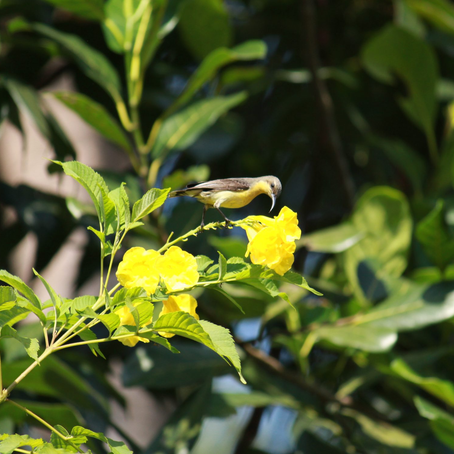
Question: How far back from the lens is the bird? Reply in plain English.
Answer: It's 82.6 cm away.

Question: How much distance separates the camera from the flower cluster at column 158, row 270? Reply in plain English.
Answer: About 77.2 cm.

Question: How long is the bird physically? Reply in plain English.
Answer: I make the bird about 9.3 cm.

